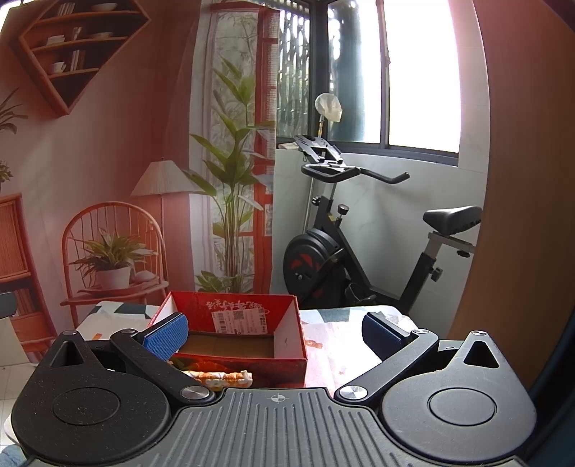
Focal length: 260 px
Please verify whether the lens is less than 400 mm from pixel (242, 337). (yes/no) no
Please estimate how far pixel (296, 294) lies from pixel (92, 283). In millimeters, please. Around 1086 mm, point to point.
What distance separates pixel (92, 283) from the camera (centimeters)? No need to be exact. I'd estimate 84 cm.
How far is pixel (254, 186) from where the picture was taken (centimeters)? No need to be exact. The depth is 111 cm.
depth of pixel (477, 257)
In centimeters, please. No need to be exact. The depth is 47 cm.
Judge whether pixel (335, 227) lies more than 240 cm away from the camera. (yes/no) no
